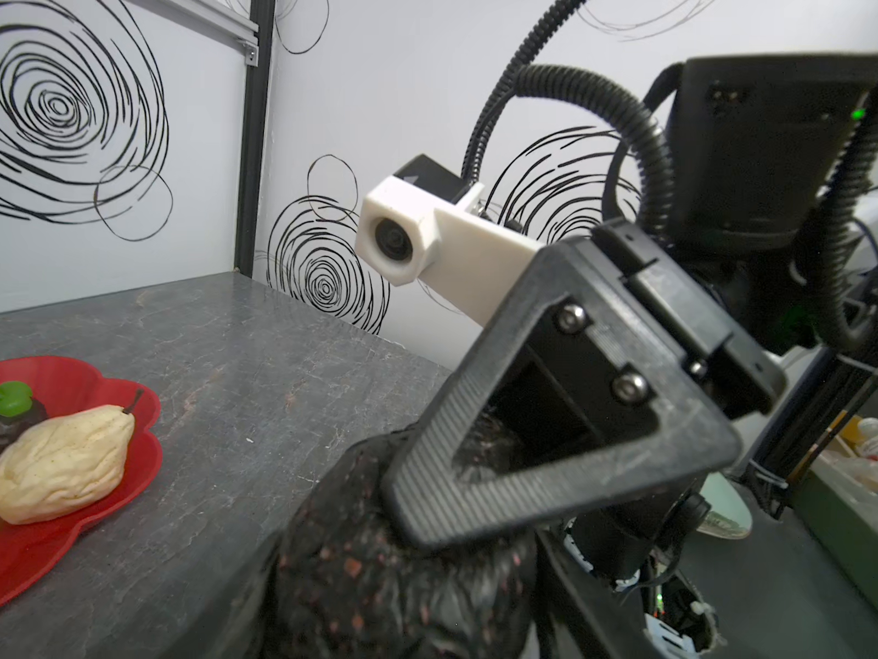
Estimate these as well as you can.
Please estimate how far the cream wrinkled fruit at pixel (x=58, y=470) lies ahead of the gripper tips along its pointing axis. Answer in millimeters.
128 millimeters

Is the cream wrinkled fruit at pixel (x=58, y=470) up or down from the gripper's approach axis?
down

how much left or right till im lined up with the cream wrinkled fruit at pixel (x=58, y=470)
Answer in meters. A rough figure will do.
0.24 meters left

